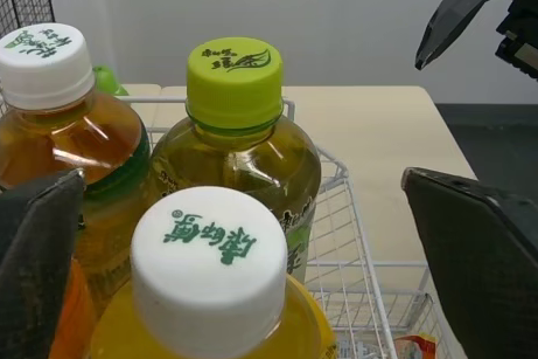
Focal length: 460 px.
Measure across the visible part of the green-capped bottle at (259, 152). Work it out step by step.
Real span ≈ 5.4 cm
Endpoints: (179, 122), (320, 175)
Span in pixels = sqrt((320 - 179)^2 + (175 - 122)^2) = 151 px
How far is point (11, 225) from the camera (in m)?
0.07
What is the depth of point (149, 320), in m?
0.08
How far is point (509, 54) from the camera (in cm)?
24.1
